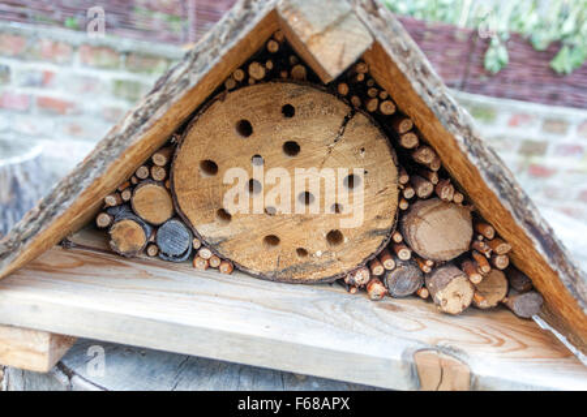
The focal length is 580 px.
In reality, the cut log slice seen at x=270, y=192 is 226 millimeters wide.
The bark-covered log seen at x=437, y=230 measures 71 millimeters across.
